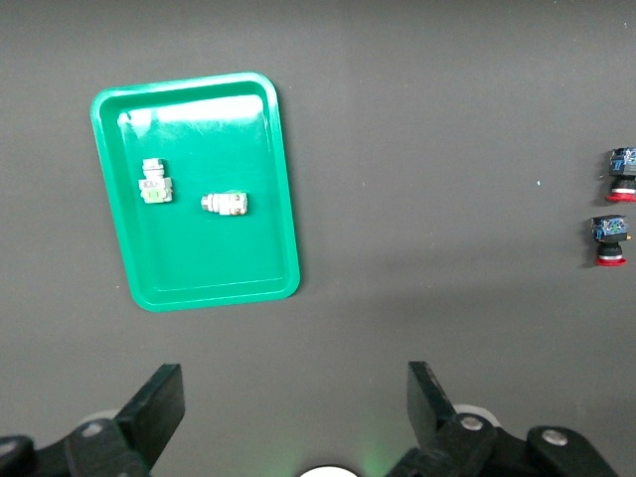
Farther one, the spot at column 166, row 31 or the spot at column 452, row 295? the spot at column 452, row 295
Does the tray at column 199, row 269 fall at a range of less than 26 centimetres from the camera? True or false? false
How far does the spot at column 105, row 356 lie from the point of view of this shot? 65.1 centimetres
If you stretched a string from the spot at column 452, row 295 straight to the tray at column 199, row 269, how long would it be? 41.2 centimetres
